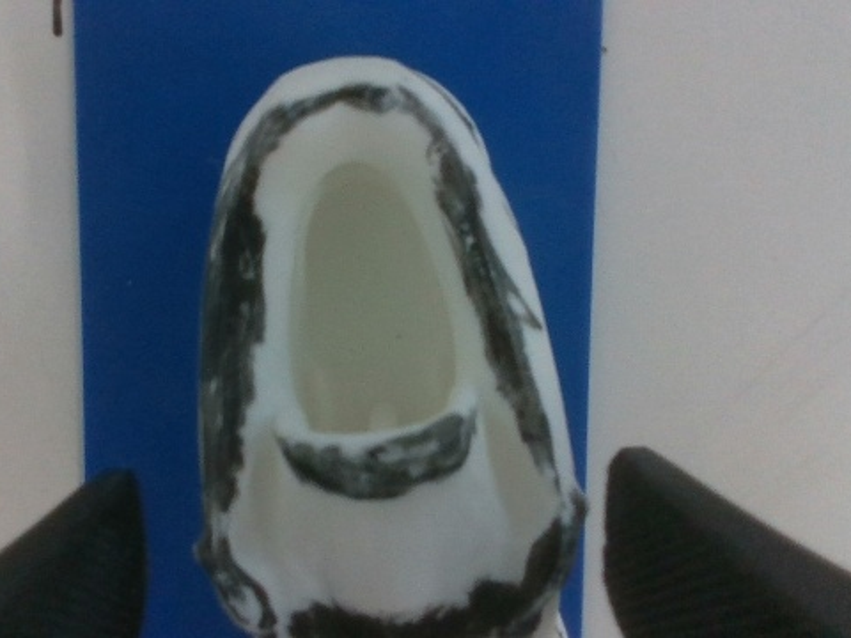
If I'm looking through this camera, how far away is the shoe at (x=394, y=504)? A rough figure will do. Tell me briefly.
It's 4 in away.
in my own camera frame should I move up or down so I'm pointing straight at the shoe at (x=394, y=504)
Tell me briefly.
Should be up.
